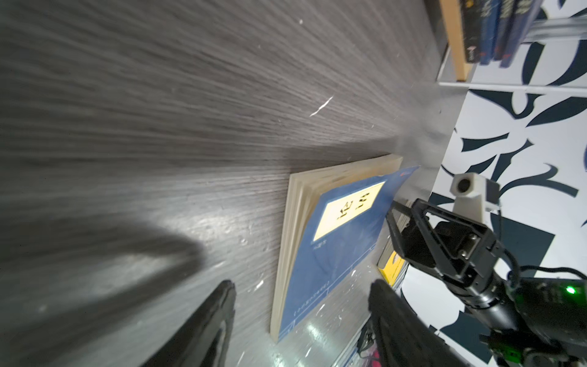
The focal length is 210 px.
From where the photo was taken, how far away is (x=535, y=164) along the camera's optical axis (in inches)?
22.36

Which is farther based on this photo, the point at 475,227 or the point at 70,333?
the point at 475,227

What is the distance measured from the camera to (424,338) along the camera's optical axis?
6.2cm

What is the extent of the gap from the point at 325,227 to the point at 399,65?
0.160 metres

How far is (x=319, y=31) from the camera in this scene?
0.109 m

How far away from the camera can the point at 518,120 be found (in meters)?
0.587

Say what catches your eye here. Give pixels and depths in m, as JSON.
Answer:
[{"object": "navy book", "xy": [334, 253], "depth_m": 0.186}]

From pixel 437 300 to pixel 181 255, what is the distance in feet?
3.023

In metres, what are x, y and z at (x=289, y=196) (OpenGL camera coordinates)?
(-0.007, -0.012, -0.130)

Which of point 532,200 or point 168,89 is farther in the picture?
point 532,200

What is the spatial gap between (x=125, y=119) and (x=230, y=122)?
0.115 feet

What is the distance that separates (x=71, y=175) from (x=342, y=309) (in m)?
0.334

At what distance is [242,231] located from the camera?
112 millimetres

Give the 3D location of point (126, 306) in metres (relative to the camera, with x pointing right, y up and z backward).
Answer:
(-0.067, -0.047, -0.079)

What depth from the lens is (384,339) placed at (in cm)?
8.1

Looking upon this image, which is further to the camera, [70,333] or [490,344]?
[490,344]

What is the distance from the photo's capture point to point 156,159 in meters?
0.071

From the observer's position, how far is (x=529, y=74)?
1.877ft
